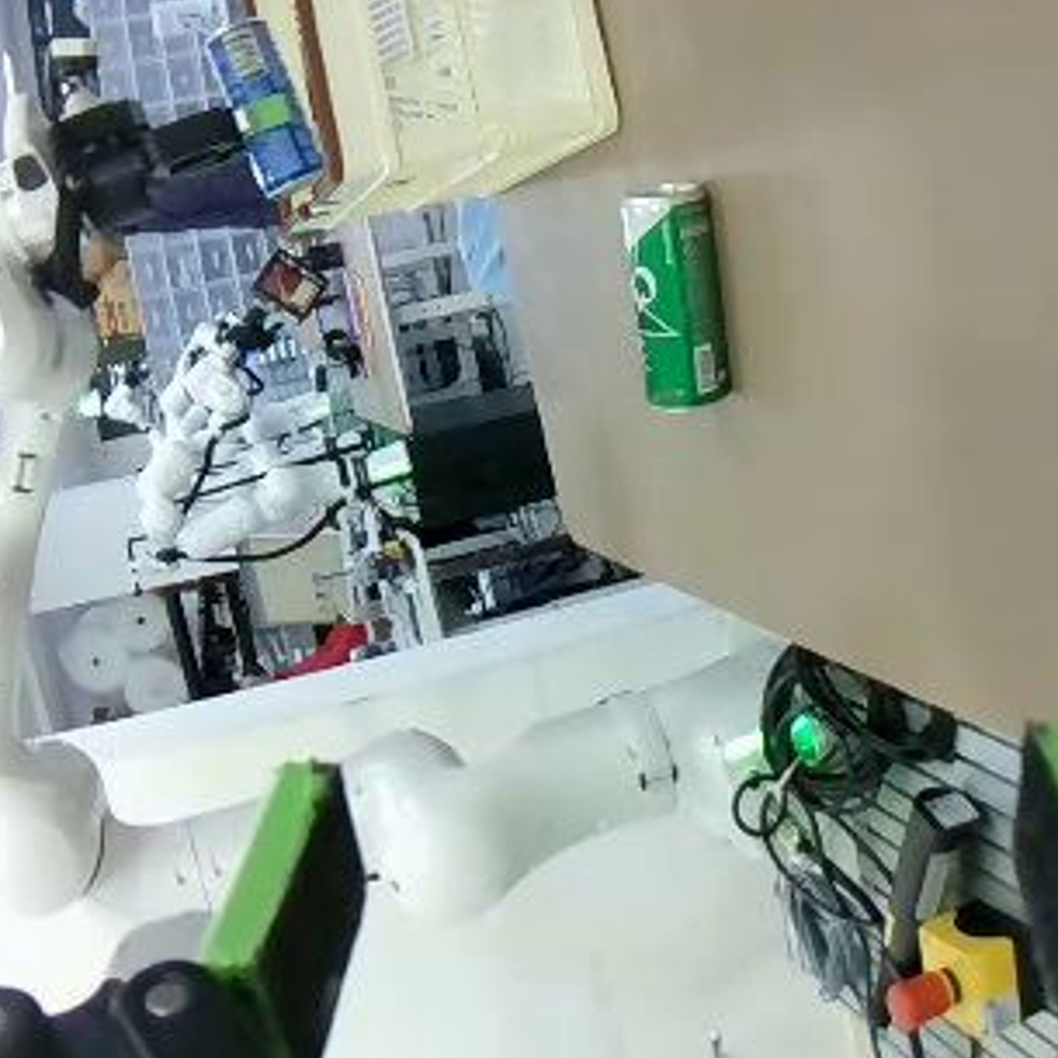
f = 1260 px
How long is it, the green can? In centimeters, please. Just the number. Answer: 13.1
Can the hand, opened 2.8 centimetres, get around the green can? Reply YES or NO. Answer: NO
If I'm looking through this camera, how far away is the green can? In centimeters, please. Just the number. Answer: 71.2
